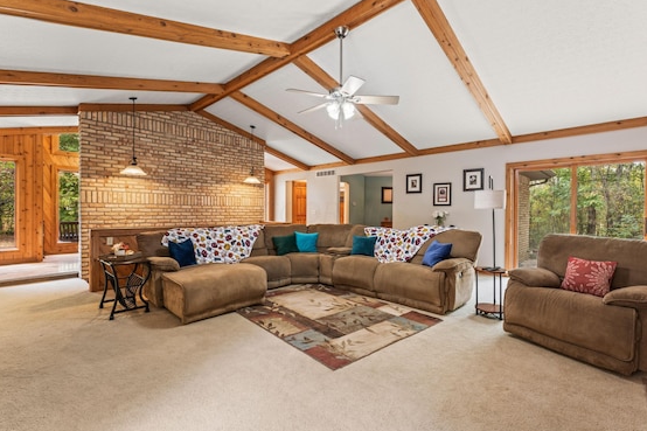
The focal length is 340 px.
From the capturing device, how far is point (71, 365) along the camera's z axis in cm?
262

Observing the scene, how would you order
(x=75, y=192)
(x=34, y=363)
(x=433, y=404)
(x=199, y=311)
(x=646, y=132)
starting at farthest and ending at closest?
(x=75, y=192)
(x=646, y=132)
(x=199, y=311)
(x=34, y=363)
(x=433, y=404)

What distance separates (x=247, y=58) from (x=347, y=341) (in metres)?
3.76

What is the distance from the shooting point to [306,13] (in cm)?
347

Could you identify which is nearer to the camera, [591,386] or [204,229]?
[591,386]

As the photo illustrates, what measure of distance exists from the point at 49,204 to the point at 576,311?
9357 mm

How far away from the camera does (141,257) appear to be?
4.01 m

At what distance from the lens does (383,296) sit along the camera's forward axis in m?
4.22

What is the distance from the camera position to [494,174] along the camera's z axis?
5816 millimetres

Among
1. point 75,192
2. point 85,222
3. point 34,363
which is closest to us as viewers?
point 34,363

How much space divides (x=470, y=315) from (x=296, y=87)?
4071 mm

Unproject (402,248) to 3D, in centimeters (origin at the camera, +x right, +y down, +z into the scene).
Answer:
(109, 45, 462)

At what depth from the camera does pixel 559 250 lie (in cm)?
324

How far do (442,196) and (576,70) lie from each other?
10.3 ft

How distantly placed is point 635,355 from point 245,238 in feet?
14.4

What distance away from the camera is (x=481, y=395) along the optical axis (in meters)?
2.14

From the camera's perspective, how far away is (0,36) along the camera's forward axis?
303 centimetres

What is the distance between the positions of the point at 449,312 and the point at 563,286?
1.17m

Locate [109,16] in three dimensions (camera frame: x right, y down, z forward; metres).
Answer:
(-1.84, -1.71, 2.95)

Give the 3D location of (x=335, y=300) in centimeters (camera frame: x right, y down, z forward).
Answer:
(16, 105, 421)

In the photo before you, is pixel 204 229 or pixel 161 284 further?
pixel 204 229

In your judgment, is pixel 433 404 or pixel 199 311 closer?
pixel 433 404

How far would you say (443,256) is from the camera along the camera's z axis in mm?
4050
